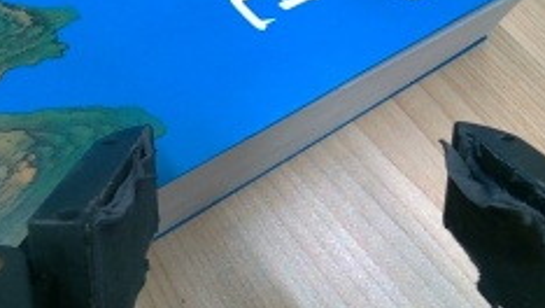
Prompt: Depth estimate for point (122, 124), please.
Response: Approximately 11.1 centimetres

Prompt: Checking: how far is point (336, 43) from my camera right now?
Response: Approximately 13.2 centimetres

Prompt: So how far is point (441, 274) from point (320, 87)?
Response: Approximately 6.9 centimetres

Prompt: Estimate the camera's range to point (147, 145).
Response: Approximately 8.8 centimetres

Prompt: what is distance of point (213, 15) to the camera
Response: Approximately 13.0 centimetres

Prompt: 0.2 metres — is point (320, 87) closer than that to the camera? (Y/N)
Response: Y

